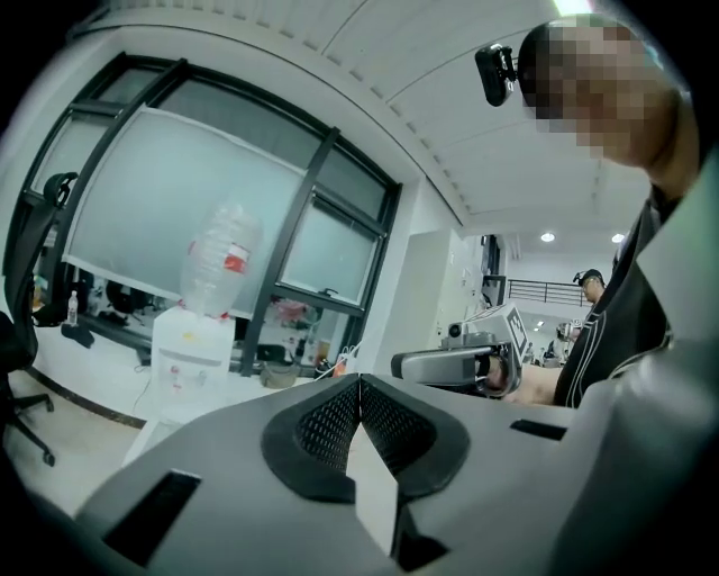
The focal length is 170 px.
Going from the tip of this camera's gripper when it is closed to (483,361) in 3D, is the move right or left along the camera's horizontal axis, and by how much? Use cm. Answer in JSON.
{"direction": "right", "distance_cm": 11.4}

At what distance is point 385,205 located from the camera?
1.908 m

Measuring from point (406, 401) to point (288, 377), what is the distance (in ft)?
4.150

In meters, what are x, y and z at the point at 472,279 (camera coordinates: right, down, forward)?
(1.144, -0.080, 1.495)

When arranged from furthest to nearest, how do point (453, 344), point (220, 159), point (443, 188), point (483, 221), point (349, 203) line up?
1. point (483, 221)
2. point (443, 188)
3. point (349, 203)
4. point (220, 159)
5. point (453, 344)

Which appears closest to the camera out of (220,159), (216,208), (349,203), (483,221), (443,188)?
(216,208)

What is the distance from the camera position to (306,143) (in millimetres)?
1264

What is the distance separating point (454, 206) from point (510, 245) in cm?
437.4

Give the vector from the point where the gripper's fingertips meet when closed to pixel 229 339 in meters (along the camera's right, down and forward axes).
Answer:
(-0.484, 0.140, 0.425)

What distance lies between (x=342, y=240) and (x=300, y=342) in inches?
41.23

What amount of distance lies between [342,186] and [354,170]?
11.33 inches

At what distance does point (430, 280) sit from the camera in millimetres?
1222

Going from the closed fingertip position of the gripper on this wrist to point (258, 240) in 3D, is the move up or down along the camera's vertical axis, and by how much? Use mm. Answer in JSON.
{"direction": "up", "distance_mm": 262}

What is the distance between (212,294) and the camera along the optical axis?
1.711ft

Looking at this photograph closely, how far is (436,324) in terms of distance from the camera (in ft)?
3.675

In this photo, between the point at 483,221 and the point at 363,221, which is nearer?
the point at 363,221

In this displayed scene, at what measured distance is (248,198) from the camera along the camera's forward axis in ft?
3.393

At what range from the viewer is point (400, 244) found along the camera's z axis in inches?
62.68

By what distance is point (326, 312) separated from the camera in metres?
1.666

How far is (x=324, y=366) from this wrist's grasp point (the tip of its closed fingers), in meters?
1.256

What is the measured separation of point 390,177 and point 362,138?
578mm

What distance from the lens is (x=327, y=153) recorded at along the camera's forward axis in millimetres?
1287

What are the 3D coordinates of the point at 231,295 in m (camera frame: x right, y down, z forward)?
(-0.519, 0.032, 0.613)

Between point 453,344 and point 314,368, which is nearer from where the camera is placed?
point 453,344

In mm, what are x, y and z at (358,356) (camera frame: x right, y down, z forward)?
(18, 648, 1542)

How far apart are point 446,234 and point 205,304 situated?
1.536 m

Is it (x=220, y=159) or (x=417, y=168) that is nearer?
(x=220, y=159)
